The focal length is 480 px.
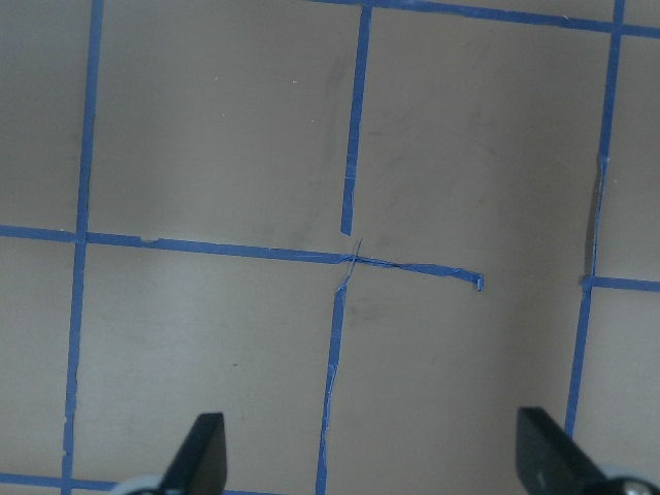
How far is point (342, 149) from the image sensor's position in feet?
1.466

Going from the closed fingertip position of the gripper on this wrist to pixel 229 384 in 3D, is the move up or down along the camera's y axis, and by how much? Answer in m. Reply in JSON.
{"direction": "down", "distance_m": 0.071}

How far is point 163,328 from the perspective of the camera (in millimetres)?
453

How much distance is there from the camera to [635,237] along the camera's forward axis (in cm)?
46.2

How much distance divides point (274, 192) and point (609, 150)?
0.321 meters

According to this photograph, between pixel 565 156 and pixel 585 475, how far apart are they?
1.333 ft

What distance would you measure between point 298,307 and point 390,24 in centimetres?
27.7

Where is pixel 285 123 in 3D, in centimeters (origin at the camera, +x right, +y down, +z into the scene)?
(-4.3, -11.7, 44.3)

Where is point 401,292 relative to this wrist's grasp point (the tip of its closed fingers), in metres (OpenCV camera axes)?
(0.055, -0.017, 0.297)

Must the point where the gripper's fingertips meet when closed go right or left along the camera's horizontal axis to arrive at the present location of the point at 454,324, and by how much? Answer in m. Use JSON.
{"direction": "right", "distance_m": 0.106}

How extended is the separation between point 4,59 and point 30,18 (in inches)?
1.74

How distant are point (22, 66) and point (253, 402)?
376 mm

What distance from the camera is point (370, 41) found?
44.1 centimetres

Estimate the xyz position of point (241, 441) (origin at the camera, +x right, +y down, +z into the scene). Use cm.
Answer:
(-8.6, 18.6, 46.2)

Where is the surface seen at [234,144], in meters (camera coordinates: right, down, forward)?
(-0.089, -0.097, 0.443)

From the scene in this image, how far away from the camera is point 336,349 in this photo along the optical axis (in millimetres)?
460

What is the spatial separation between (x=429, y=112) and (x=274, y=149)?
148mm

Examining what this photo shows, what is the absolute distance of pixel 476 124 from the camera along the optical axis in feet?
1.474

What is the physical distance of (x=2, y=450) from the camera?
1.493 ft

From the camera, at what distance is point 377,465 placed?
46.9cm

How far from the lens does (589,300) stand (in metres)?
0.464

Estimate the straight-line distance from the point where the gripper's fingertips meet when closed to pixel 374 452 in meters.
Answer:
0.339
